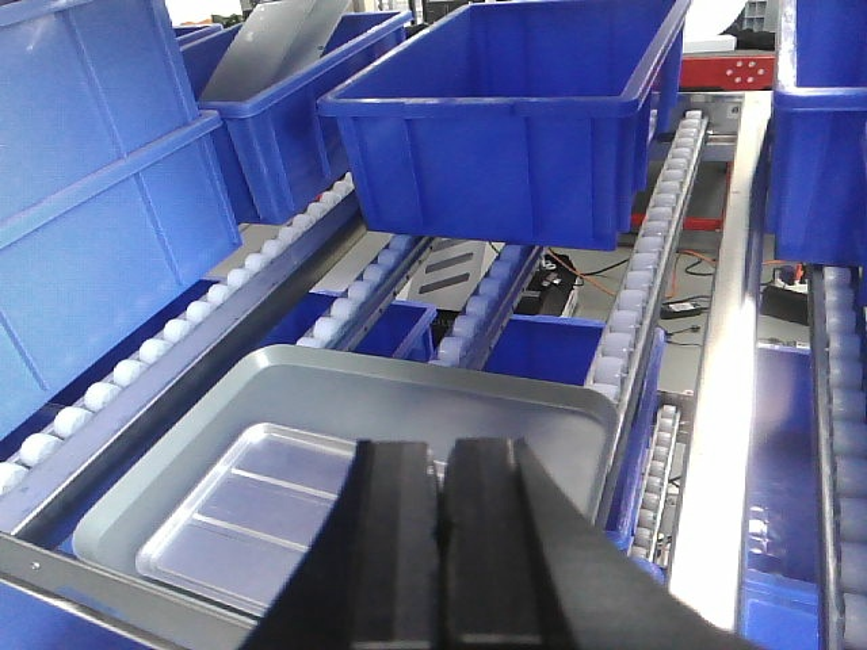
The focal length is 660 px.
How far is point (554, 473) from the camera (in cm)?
45.9
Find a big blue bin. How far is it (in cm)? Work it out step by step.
Location: (497, 129)
Edges: (340, 124), (648, 124)
Apparent size = 648 - 340 = 308 px
Real size ~ 34.0 cm
Distance from the camera = focal length * real size / apparent size = 660 * 34.0 / 308 = 72.9 cm
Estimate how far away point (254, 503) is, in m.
0.485
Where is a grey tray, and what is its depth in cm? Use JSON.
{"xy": [344, 396], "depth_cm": 57.1}
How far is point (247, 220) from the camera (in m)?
0.887
